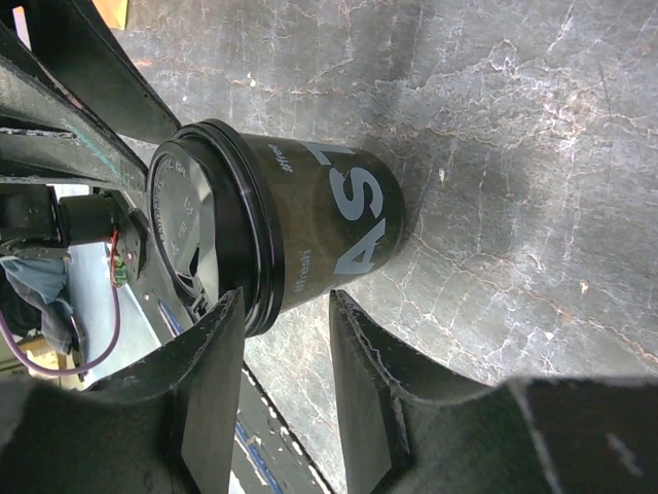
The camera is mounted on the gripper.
**Question:** Distance to the point at [257, 412] exceeds distance to the point at [256, 69] by how much?
**Answer:** 0.070 m

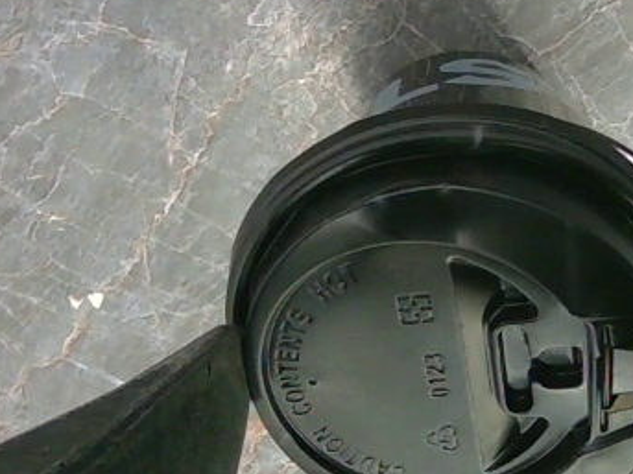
**Question:** Distance to the point at [353, 82] exceeds distance to the point at [432, 255] by how much?
**Answer:** 0.102 m

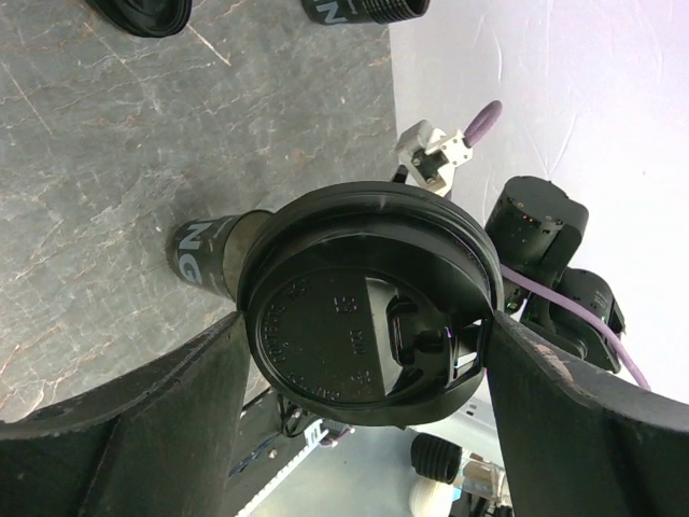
**Question:** Distance to the point at [482, 490] exceeds distance to the point at [287, 310] by how much?
**Answer:** 0.861 m

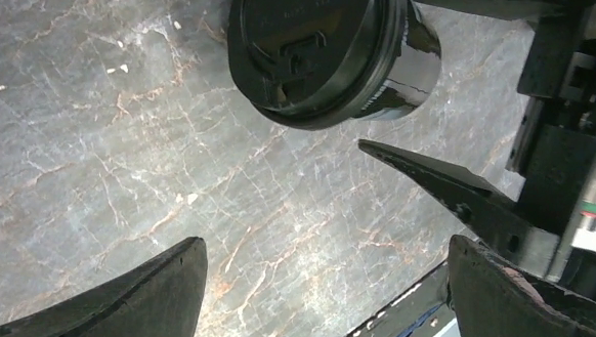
**Question:** Distance to the point at [541, 33] exceeds distance to the point at [566, 155] by how much?
**Answer:** 0.052 m

